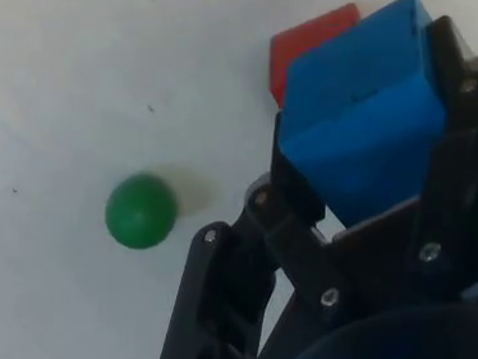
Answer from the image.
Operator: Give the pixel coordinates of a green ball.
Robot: (139, 210)
